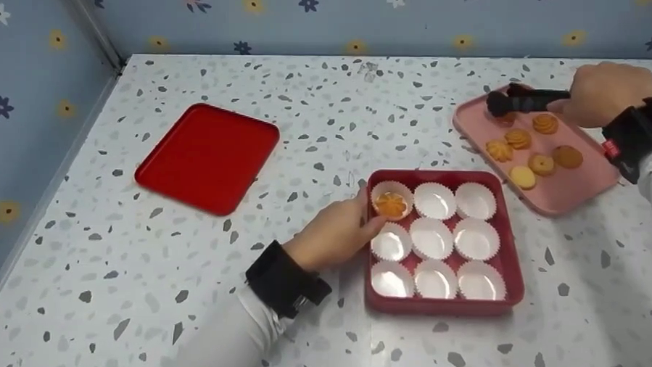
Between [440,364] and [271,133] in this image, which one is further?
[271,133]

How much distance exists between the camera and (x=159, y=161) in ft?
2.096

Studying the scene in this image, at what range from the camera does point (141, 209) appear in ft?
1.983

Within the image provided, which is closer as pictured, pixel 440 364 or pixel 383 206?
pixel 440 364

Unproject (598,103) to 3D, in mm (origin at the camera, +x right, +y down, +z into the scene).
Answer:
(314, -93, 426)

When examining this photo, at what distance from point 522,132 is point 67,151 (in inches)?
32.22

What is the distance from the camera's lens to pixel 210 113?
2.277 feet

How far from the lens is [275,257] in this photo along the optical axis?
42.3 centimetres

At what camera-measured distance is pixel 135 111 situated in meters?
0.717

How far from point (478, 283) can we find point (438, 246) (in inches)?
2.59

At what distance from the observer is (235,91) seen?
2.394 feet

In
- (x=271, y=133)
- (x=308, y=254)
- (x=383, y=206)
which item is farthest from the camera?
(x=271, y=133)

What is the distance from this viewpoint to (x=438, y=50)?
748mm

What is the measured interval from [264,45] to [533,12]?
52.8 cm

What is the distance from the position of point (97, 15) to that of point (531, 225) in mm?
868

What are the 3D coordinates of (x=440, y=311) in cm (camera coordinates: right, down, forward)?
(14.3, 15.9, 48.1)

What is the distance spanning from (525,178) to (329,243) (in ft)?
1.134

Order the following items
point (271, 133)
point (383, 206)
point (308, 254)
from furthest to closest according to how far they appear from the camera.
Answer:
point (271, 133)
point (383, 206)
point (308, 254)

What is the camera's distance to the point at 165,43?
80.2 centimetres

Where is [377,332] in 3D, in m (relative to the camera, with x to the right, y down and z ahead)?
(0.065, 0.185, 0.485)

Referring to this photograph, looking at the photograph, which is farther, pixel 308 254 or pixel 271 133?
pixel 271 133

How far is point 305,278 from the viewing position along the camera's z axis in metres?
0.424

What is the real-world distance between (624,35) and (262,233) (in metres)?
0.775
